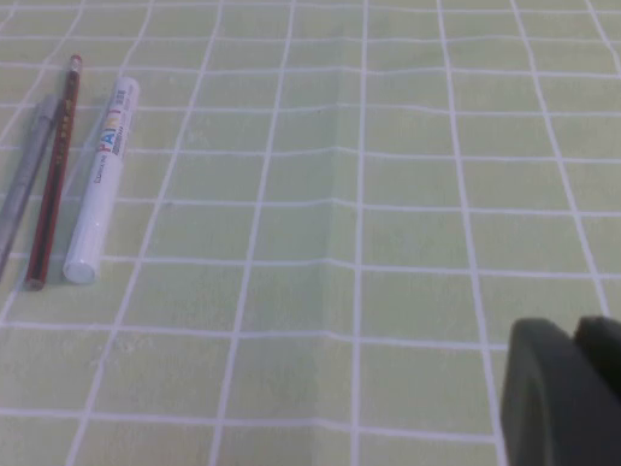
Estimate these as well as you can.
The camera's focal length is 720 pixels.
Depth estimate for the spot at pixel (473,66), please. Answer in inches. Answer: 16.8 in
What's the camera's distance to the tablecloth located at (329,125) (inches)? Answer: 15.2 in
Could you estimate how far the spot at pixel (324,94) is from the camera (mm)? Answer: 409 mm
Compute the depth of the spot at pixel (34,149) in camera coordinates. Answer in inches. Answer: 14.4 in
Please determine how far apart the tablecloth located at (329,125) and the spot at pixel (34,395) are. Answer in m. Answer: 0.202 m
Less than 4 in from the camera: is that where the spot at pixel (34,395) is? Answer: No
